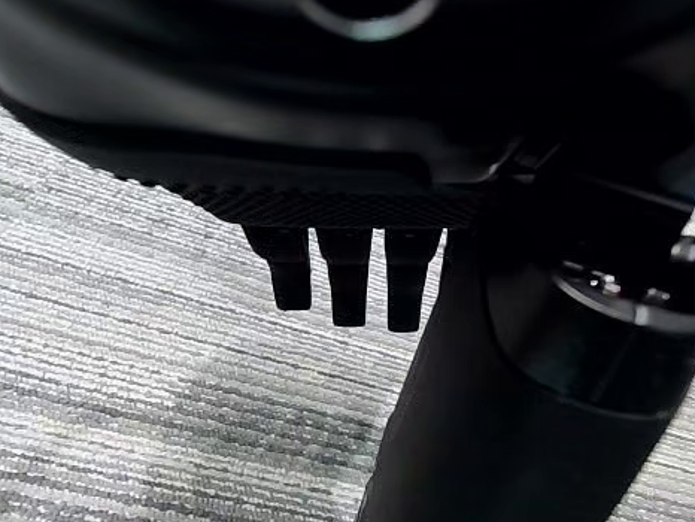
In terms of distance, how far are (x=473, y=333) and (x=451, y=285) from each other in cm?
1.3

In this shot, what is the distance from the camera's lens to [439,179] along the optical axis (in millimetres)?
61

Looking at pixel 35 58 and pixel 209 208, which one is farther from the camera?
pixel 209 208

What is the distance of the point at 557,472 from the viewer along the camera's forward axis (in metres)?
0.051

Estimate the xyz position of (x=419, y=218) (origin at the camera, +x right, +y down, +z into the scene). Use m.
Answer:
(0.013, -0.007, 0.078)

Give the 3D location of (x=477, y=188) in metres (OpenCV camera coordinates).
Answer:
(0.018, -0.010, 0.063)

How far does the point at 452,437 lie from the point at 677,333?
32 mm

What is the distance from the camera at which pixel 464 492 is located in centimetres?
6.1

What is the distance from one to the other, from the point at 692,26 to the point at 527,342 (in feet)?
0.112

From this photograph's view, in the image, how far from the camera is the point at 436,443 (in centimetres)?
6.4

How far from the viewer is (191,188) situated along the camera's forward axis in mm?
73

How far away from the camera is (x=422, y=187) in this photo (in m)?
0.063

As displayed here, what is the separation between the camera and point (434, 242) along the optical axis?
109mm

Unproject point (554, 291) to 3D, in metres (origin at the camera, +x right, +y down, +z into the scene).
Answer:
(0.023, 0.003, 0.048)

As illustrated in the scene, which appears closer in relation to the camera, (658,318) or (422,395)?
(658,318)

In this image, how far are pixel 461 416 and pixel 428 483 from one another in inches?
0.62

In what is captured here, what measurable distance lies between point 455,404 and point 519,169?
0.108ft

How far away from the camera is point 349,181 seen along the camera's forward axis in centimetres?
6.3

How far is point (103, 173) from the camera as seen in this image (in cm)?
28.2

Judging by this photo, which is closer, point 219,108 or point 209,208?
point 219,108
